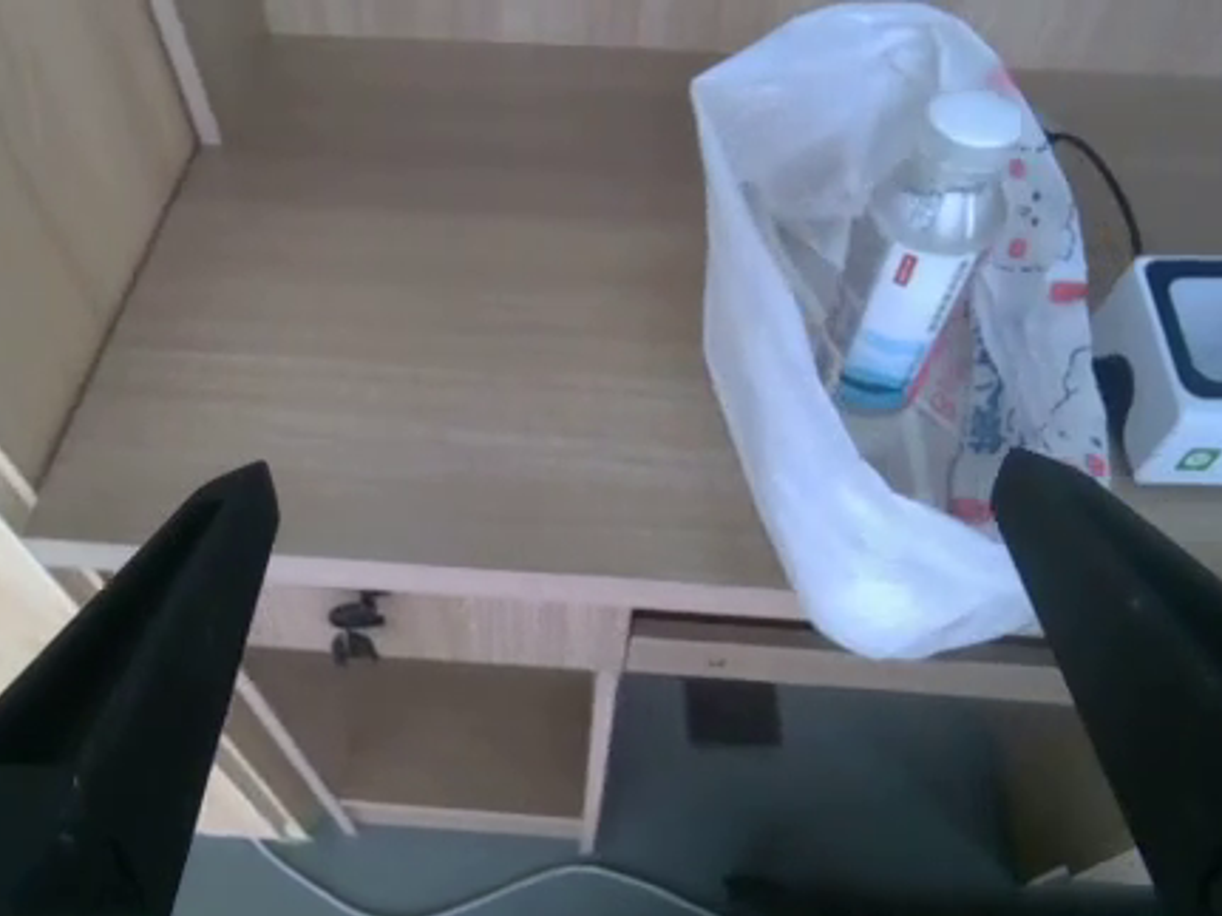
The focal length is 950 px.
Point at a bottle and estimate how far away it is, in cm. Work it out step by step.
Position in the image: (925, 231)
Endpoints: (860, 220), (967, 278)
Span in the image = sqrt((967 - 860)**2 + (278 - 220)**2) = 122 px
Physical span ~ 5.0 cm
Depth = focal length * physical span / span in the image = 950 * 5.0 / 122 = 38.9 cm
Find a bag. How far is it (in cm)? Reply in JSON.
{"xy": [812, 100], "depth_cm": 54.0}
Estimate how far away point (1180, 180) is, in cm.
63.5
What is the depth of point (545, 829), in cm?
103.0
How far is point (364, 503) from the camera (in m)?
0.488
